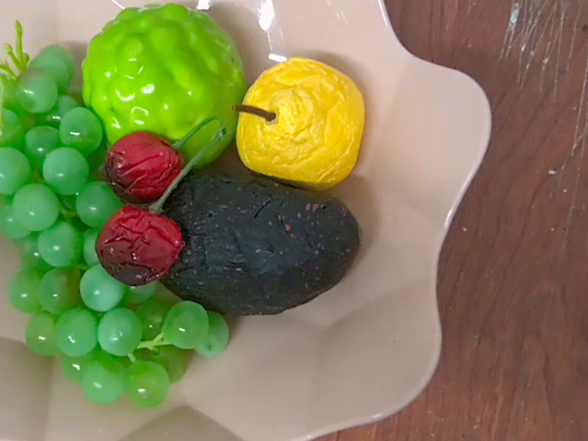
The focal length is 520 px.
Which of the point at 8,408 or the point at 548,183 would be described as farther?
the point at 548,183

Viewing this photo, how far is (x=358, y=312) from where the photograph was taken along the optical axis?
0.710ft

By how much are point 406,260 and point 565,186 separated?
102 mm

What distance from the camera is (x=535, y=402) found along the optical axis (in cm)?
23.9

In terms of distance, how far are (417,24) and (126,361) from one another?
0.224 meters

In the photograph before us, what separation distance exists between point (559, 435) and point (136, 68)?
0.225 m

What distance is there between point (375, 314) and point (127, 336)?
0.097 meters

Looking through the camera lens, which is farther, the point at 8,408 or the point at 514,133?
the point at 514,133

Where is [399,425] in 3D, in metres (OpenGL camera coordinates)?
(0.044, -0.086, -0.236)

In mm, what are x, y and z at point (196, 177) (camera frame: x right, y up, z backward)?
(-43, 17, -221)

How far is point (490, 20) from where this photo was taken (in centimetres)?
30.1

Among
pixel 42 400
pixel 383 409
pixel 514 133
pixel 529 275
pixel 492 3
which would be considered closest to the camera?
pixel 383 409

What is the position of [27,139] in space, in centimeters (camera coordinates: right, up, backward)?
(-11.4, 3.3, -20.8)

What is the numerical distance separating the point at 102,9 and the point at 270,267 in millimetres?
162

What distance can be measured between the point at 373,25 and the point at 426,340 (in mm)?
130

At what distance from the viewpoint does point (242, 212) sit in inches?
8.06

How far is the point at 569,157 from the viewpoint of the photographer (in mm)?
274

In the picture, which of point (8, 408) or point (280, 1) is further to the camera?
point (280, 1)

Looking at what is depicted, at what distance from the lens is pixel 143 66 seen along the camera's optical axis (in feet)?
0.674

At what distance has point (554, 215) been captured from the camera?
265mm

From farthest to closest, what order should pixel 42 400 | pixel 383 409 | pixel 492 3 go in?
1. pixel 492 3
2. pixel 42 400
3. pixel 383 409

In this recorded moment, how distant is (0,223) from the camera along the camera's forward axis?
20.3 cm

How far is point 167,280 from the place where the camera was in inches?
8.39
